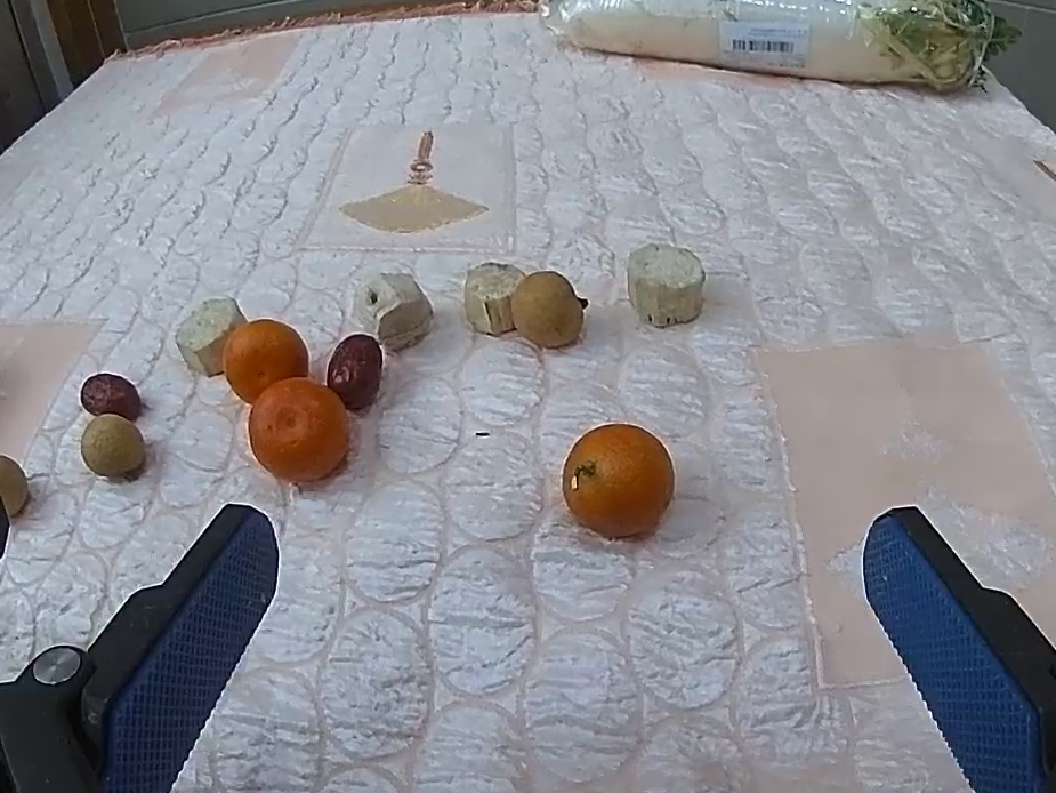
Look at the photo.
What distance is there between the orange at [620, 470] and the tan fruit at [550, 314] in cm? Answer: 7.9 cm
Width of the tan fruit at [550, 314] please. (in cm) Answer: 2.9 cm
is the orange at [620, 470] thinner than 6 cm across Answer: yes
The orange at [620, 470] vs the tan fruit at [550, 314], which is nearer the lens? Answer: the orange
